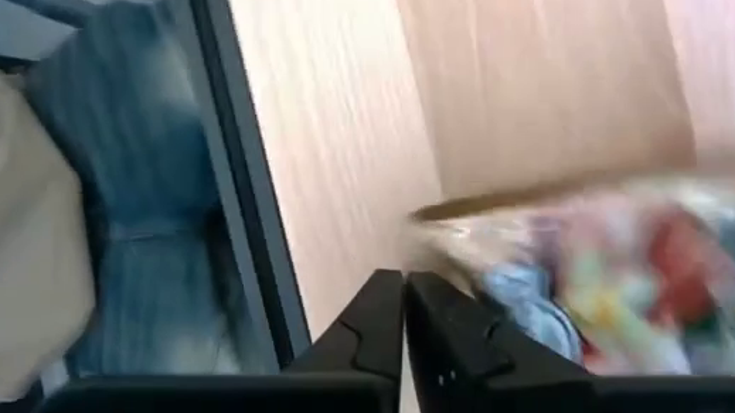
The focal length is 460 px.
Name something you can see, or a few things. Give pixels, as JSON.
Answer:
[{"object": "black frame rail", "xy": [237, 157]}]

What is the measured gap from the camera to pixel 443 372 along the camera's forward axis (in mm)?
75

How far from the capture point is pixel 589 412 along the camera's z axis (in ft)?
0.123

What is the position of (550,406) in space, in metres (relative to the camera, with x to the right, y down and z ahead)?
(0.017, 0.019, 0.044)

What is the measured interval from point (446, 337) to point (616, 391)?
0.038 m

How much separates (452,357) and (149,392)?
0.047 m

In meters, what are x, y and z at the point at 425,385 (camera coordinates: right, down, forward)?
(0.011, 0.033, 0.085)

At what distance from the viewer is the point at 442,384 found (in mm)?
75

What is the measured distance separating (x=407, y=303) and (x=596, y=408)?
5.8cm

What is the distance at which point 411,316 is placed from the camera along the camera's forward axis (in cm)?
9.3

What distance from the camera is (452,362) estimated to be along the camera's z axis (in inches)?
2.76

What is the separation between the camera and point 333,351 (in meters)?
0.064

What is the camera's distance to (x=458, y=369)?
6.7 centimetres

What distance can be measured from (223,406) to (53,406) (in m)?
0.013

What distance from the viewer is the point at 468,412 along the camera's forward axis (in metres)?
0.064
